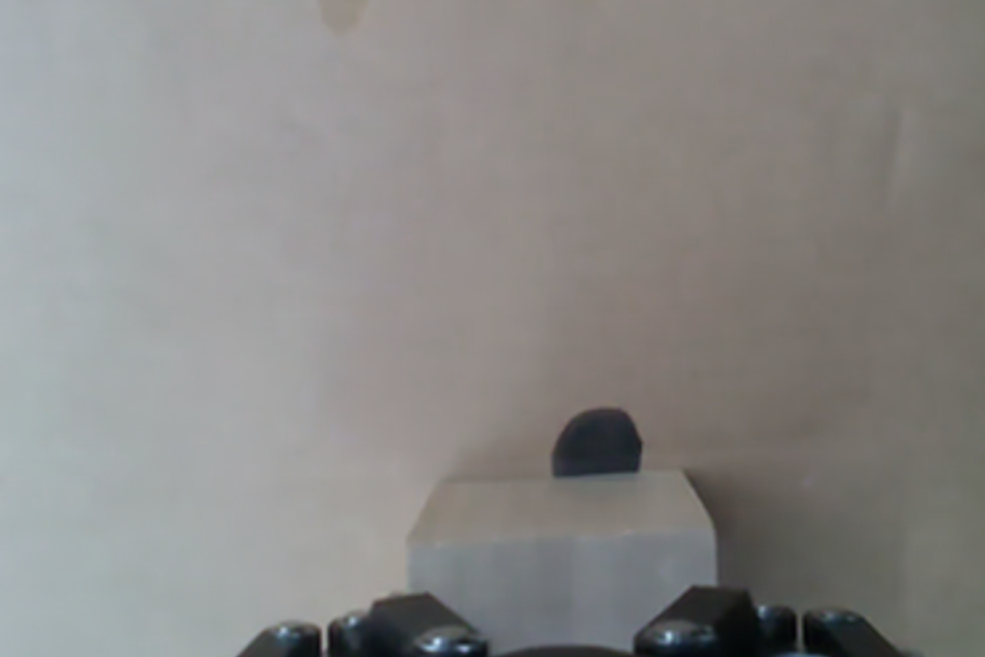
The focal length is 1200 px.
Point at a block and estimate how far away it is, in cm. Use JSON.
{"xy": [555, 554], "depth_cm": 19.8}
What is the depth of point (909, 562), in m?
0.296
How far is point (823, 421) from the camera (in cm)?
29.4
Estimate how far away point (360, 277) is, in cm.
28.8
